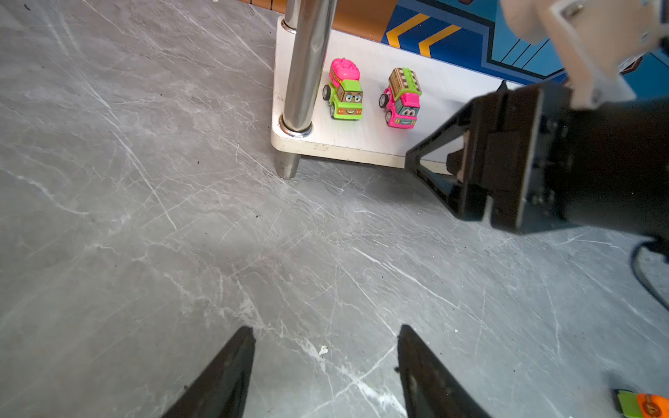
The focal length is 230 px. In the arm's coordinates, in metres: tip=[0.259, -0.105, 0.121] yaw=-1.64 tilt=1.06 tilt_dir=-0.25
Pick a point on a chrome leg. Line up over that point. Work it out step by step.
Chrome leg: pixel (304, 66)
Spot straight below the gripper: (286, 351)
Offset right in the image ≈ -0.021 m, ignoring height (the point only appears right of the landing spot because of the viewpoint)
Offset up in the image ≈ 0.153 m
Image right, in the arm's axes = (cos(yaw), sin(yaw)) = (cos(-1.64), sin(-1.64)) = (-0.069, -0.998)
Image up, in the arm's axes = (-sin(yaw), cos(yaw)) = (0.998, -0.069)
Move = offset right * image right + offset up * image up = -0.021 * (-0.069, -0.998) + 0.153 * (0.998, -0.069) = (0.154, 0.010) m
Goal = tip + move = (0.259, -0.105) + (0.154, 0.010) = (0.413, -0.095) m
Length of the move = sqrt(0.154^2 + 0.010^2) = 0.154 m
Lined up before moving (within 0.02 m)? 0.154 >= 0.02, so no
